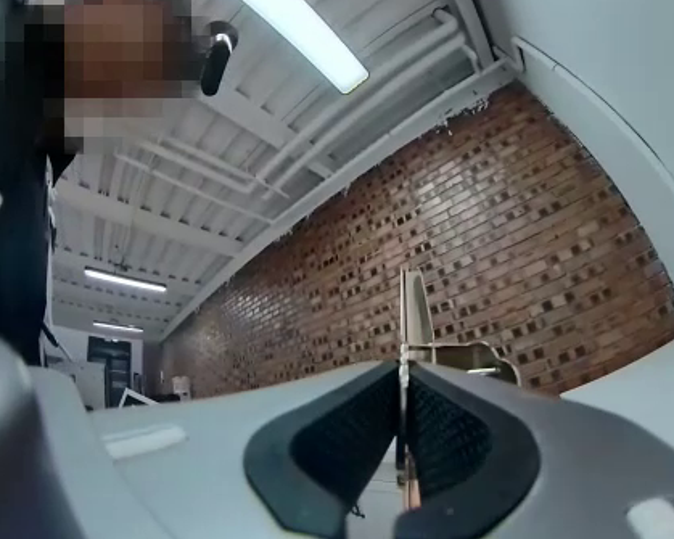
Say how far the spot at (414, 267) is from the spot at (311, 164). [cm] 127.5
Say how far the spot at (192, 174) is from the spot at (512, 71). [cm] 272.7
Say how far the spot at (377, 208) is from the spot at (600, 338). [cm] 147.3
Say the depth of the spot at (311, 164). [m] 1.981
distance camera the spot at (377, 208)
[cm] 162.4
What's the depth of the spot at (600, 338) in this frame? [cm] 61.8
